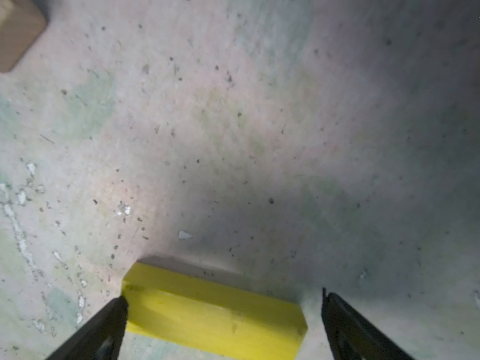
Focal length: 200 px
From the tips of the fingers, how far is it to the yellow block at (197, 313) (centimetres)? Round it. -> 1 centimetre
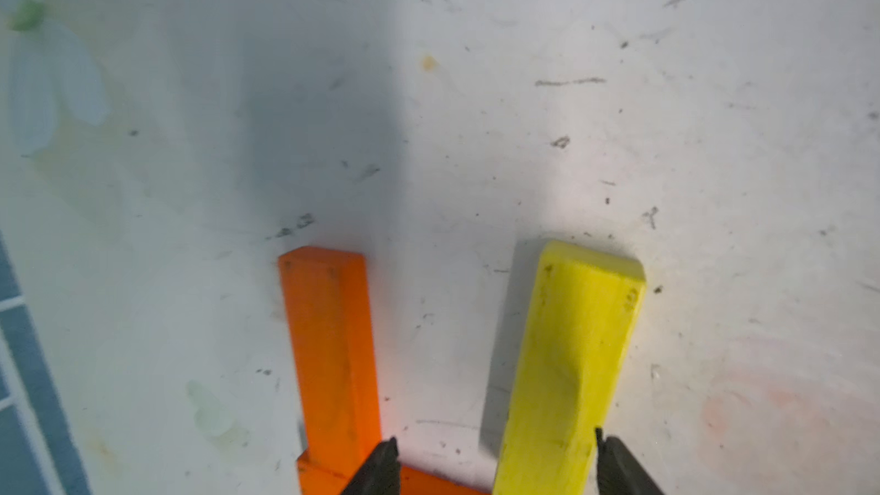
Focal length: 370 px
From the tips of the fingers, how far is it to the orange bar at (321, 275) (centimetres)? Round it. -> 8 centimetres
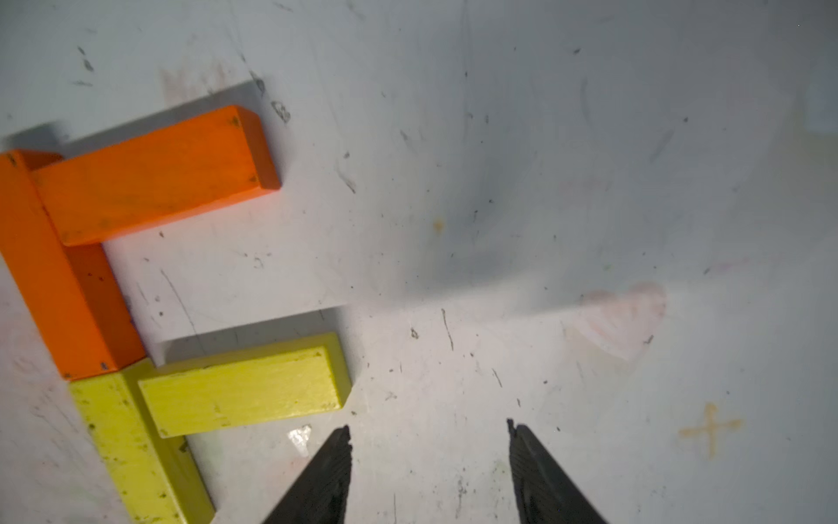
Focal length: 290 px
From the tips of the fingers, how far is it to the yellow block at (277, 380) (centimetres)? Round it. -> 7 centimetres
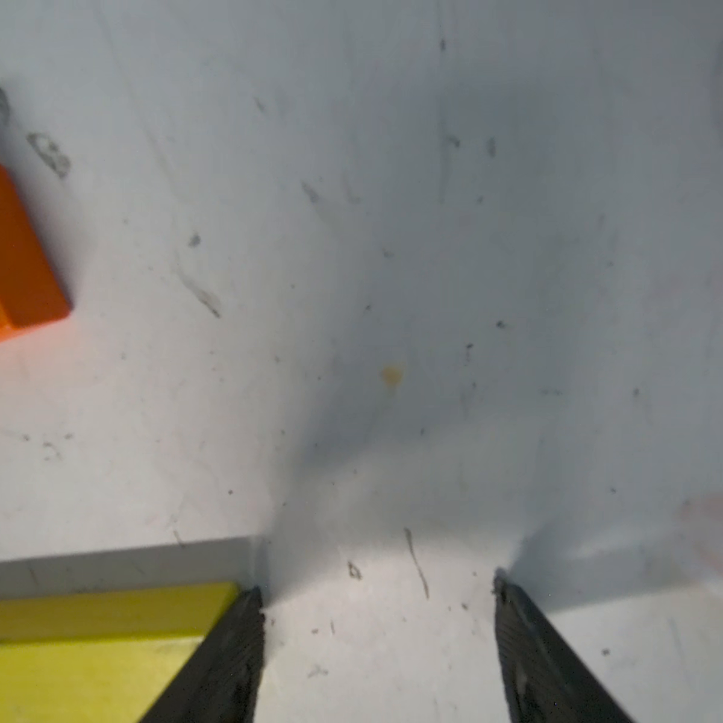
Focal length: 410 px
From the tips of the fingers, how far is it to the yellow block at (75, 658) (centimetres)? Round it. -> 7 centimetres
